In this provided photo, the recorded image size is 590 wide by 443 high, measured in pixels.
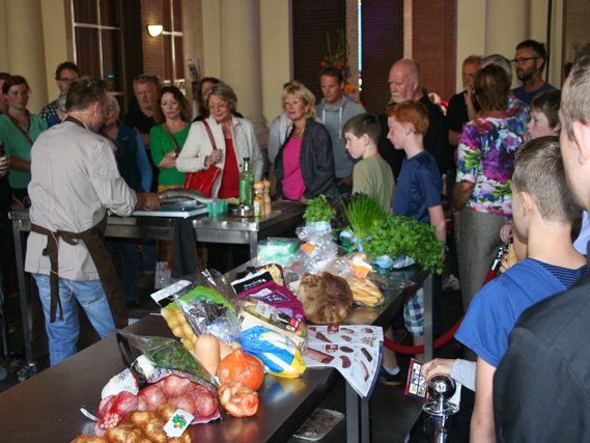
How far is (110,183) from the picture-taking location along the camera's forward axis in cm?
368

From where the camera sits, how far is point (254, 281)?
265cm

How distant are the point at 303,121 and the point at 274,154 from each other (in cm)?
82

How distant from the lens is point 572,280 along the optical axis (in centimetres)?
180

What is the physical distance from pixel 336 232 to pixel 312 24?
7550mm

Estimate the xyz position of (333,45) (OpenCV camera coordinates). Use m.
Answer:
(0.59, -2.69, 10.92)

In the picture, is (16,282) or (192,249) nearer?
(192,249)

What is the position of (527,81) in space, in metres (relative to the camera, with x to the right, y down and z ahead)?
(1.96, -1.18, 5.99)

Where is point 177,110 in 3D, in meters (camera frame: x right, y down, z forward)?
(-0.95, -0.90, 5.83)

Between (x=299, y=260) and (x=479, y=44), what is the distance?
6067 mm

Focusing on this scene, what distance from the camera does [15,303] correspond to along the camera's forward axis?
6078 millimetres

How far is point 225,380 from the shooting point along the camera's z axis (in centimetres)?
194

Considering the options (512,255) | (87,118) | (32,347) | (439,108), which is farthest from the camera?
(439,108)

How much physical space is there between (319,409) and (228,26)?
5887 millimetres

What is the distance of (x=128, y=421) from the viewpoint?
1662 millimetres

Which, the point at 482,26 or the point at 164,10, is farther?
the point at 164,10

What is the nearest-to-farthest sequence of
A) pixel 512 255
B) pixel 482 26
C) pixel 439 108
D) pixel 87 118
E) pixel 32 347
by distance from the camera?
1. pixel 512 255
2. pixel 87 118
3. pixel 32 347
4. pixel 439 108
5. pixel 482 26

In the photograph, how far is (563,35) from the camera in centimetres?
813

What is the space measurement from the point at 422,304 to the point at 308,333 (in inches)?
66.9

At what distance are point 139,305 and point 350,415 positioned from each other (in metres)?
3.83

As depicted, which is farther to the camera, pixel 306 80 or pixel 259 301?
pixel 306 80

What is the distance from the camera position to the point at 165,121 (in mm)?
6224

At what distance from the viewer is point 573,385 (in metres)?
0.95
